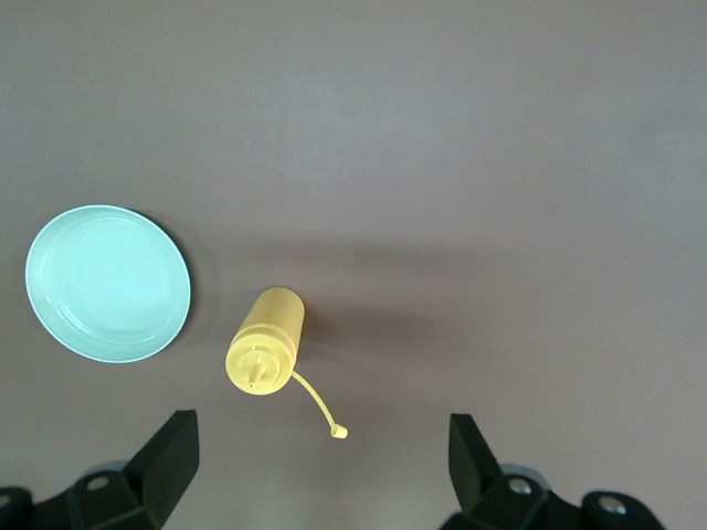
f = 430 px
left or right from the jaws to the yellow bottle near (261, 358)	left
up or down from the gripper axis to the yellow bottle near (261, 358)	down
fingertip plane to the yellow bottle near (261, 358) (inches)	8.3
